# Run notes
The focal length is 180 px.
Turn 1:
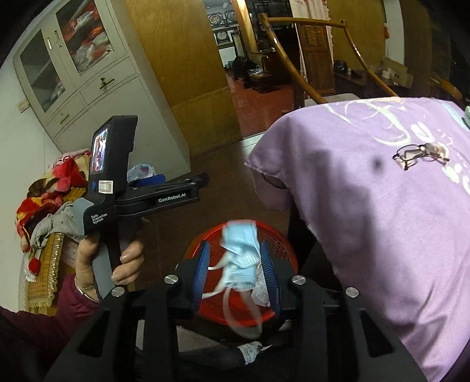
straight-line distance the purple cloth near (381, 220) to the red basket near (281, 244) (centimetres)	23.4
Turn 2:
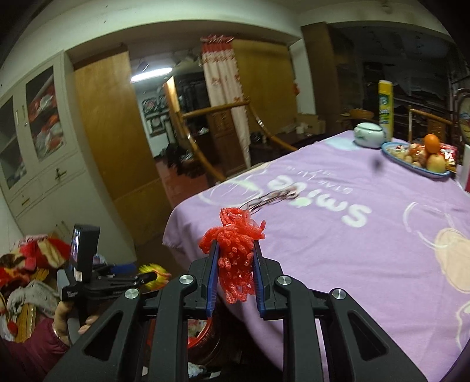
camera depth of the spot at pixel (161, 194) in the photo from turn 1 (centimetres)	16.6
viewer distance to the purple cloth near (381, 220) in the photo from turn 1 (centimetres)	11.1
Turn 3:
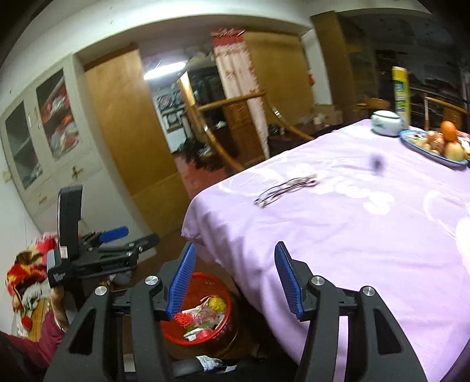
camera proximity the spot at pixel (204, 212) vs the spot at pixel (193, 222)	spot at pixel (204, 212)
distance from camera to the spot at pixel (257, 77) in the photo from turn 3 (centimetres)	168.1
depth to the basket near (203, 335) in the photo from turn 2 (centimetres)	30.6
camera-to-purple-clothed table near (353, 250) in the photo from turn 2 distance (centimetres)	22.0
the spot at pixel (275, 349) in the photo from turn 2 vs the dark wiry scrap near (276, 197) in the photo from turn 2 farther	dark wiry scrap near (276, 197) in the photo from turn 2
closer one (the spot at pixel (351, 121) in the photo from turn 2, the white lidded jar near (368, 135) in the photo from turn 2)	white lidded jar near (368, 135) in the photo from turn 2
